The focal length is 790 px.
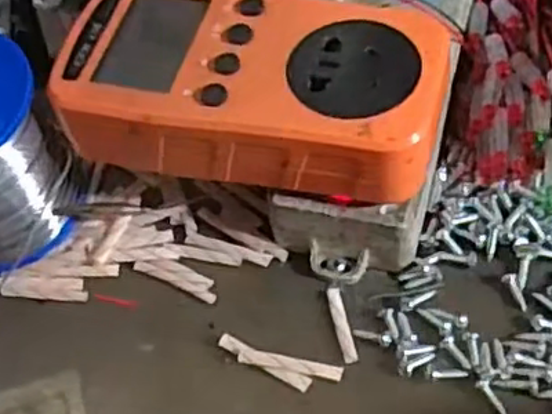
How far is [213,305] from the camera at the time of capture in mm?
287

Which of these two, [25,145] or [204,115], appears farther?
[25,145]

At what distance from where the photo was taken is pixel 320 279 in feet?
0.948

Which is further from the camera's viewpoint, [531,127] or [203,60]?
[531,127]

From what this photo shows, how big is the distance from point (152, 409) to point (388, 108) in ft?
0.419

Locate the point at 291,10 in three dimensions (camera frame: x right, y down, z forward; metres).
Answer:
(0.005, -0.066, 0.273)

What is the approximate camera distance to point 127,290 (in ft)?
0.964

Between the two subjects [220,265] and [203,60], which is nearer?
[203,60]

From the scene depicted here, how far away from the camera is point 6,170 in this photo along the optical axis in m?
0.279

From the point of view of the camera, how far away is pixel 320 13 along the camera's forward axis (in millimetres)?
271

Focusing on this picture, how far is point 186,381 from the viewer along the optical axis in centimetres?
27.2

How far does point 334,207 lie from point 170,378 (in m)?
0.083

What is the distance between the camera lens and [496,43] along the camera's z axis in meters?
0.304

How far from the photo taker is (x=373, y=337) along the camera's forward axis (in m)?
0.273

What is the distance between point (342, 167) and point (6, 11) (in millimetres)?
177

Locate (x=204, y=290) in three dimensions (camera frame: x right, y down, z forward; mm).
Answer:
(-26, 31, 289)

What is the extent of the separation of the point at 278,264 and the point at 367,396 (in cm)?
6.1

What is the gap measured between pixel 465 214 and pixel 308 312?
0.070m

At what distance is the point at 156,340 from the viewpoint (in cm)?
28.2

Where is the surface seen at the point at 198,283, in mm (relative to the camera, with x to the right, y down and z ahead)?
(-29, 28, 291)

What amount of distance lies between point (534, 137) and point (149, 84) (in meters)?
0.141
